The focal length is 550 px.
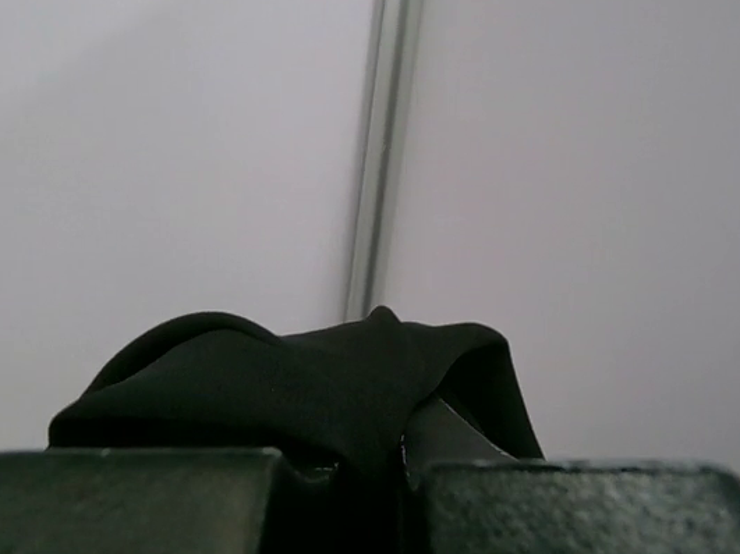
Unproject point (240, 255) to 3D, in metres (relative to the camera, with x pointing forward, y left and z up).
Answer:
(0.492, 0.115, 0.019)

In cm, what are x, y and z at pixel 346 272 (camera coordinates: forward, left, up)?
(51.6, 2.2, 0.5)

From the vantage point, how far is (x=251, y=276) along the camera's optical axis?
501 mm

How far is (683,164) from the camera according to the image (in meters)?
0.417

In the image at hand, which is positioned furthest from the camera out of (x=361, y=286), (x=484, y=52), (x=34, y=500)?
(x=361, y=286)

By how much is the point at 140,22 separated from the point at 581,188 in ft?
1.187

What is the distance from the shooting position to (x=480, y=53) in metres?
0.406

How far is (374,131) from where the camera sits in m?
0.442

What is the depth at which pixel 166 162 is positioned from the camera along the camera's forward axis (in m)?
0.448

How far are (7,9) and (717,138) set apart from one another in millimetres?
532

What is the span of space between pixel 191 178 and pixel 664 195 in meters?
0.384

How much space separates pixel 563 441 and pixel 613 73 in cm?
31.5

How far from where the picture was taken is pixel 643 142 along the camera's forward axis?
415 millimetres

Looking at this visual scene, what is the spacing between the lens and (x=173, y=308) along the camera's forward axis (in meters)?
0.489

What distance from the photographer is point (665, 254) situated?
43.6cm

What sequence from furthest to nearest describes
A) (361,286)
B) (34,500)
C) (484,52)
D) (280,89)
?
(361,286) > (280,89) > (484,52) > (34,500)

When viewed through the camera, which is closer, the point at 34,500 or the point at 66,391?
the point at 34,500

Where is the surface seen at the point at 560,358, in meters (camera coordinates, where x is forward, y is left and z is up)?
(0.466, -0.165, -0.071)

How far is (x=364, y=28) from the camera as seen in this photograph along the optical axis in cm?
44.2

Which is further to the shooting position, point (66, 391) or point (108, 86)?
point (66, 391)

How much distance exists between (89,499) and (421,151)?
42.0cm

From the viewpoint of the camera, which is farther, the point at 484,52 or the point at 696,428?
the point at 696,428

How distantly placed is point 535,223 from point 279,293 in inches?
9.37
